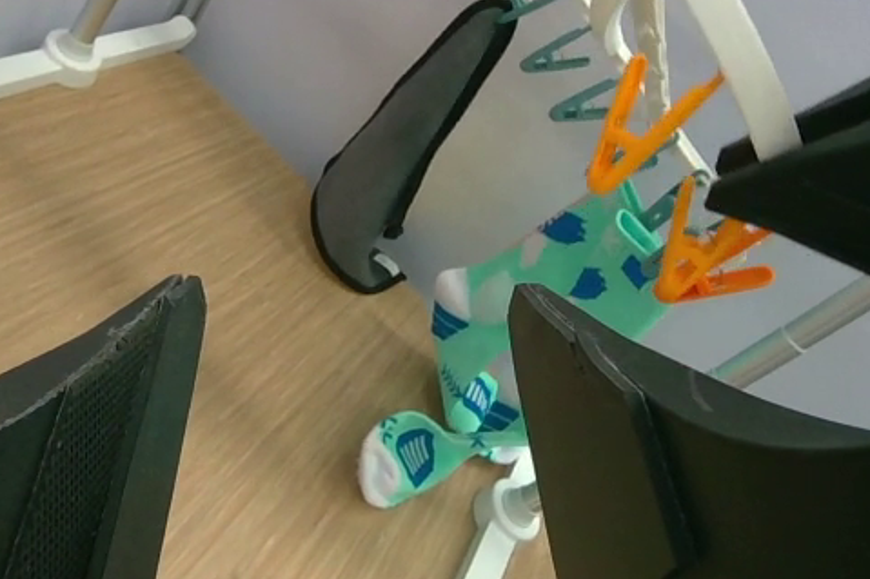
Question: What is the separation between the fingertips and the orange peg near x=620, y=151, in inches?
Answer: Approximately 7.9 in.

